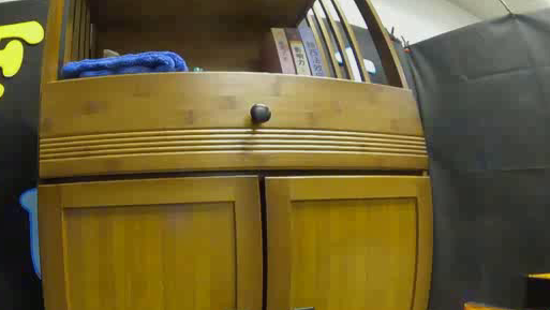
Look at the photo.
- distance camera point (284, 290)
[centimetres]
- 41.9cm
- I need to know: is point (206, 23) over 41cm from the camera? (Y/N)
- Y
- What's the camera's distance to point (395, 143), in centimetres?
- 52.4cm
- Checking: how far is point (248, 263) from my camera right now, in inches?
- 16.2in
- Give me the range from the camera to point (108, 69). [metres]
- 0.476m
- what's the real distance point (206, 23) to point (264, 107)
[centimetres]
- 62.2cm
